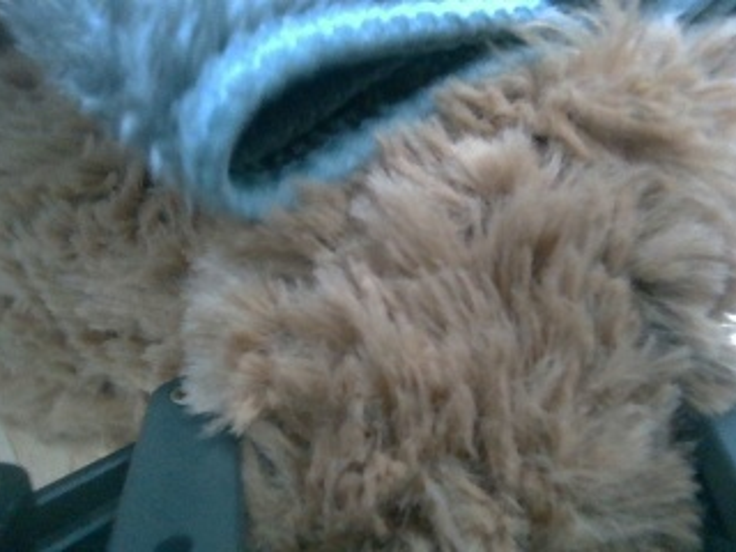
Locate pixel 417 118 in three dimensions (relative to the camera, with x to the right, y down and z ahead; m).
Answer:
(0.008, -0.024, 0.077)

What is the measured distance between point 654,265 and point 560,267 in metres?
0.012

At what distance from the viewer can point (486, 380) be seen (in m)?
0.066

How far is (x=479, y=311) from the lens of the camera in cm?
6.8

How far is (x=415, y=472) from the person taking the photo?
65 mm

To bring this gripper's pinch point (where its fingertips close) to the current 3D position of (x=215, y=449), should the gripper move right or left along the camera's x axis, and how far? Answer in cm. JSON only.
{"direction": "left", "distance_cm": 3.4}

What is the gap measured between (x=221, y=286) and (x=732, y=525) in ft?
0.244

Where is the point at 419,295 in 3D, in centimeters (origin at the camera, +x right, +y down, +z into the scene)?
(0.7, 0.3, 6.9)

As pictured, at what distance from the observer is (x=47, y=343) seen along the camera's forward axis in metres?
0.116

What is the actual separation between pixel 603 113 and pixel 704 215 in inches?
0.79

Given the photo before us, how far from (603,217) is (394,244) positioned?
29 millimetres

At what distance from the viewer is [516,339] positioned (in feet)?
0.222

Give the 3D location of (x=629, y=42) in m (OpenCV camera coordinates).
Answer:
(0.040, -0.036, 0.074)

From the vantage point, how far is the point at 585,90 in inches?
2.87

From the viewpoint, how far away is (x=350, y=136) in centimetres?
7.8

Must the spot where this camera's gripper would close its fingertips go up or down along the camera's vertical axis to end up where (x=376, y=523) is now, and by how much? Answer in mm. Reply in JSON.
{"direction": "down", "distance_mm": 26}

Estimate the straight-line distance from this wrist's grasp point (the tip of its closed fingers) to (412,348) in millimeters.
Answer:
45

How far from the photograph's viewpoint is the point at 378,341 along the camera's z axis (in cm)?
6.8

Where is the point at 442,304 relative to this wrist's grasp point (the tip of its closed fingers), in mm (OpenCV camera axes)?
(-4, -3, -43)

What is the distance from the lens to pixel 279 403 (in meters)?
0.070

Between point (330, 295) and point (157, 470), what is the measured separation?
0.031 meters

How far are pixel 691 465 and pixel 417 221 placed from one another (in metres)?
0.050
